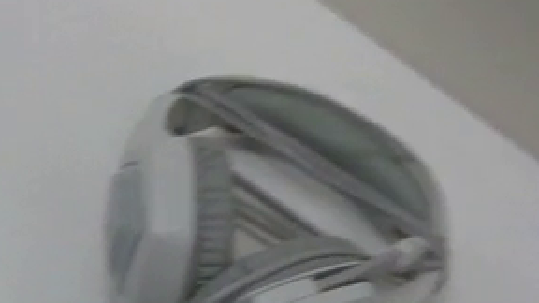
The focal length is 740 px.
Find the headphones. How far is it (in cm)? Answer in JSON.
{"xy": [264, 212], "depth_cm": 42.9}
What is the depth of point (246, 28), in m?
0.565
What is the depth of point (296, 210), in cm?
43.5
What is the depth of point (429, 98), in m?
0.569
